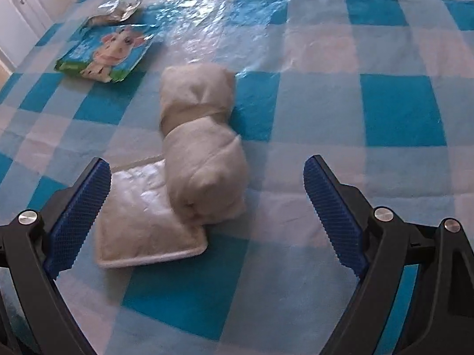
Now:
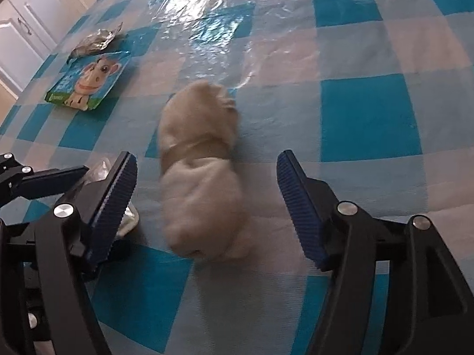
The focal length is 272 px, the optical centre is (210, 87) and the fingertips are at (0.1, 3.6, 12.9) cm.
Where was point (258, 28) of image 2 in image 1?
[294, 18]
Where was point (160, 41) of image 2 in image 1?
[188, 19]
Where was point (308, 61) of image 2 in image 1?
[347, 54]
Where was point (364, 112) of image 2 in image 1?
[400, 106]
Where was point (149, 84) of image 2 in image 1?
[181, 60]
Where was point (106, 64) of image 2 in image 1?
[130, 35]
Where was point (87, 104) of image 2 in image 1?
[109, 75]
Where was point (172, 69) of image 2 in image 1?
[206, 48]
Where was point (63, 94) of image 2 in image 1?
[79, 63]
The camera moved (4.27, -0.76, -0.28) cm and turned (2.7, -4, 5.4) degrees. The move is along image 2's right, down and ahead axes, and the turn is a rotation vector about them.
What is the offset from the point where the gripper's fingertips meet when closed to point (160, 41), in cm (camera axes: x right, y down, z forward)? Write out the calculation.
Match in image 1: (188, 19)
Lens distortion: small
Without the rotation = (188, 19) rotated by (-2.7, 4, -5.4) degrees = (202, 34)
Disparity in x = 202 - 160 = 42 px
Pixels from centre = 202 - 210 = -8 px
Depth = (focal length * move right - pixels from centre * move ahead) / disparity = (272 * 4.27 - (-8) * (-0.28)) / 42 = (1161.44 - 2.24) / 42 = 1159.2 / 42 = 27.6 cm
Right of the camera ~ -5.2 cm
Down from the camera ~ -4.8 cm
Offset = (right, down, depth) - fingertips = (-5.2, -4.8, 27.6) - (0.1, 3.6, 12.9) = (-5.3, -8.4, 14.7) cm
Would closing now pinch that exact spot? no
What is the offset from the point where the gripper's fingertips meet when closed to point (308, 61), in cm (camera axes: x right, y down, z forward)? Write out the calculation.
Match in image 1: (347, 54)
Lens distortion: too large to triangulate
Depth ~ 17.6 cm
Right of the camera ~ 6.7 cm
Down from the camera ~ -1.8 cm
Offset = (right, down, depth) - fingertips = (6.7, -1.8, 17.6) - (0.1, 3.6, 12.9) = (6.6, -5.4, 4.7) cm
Would closing now pinch that exact spot? no
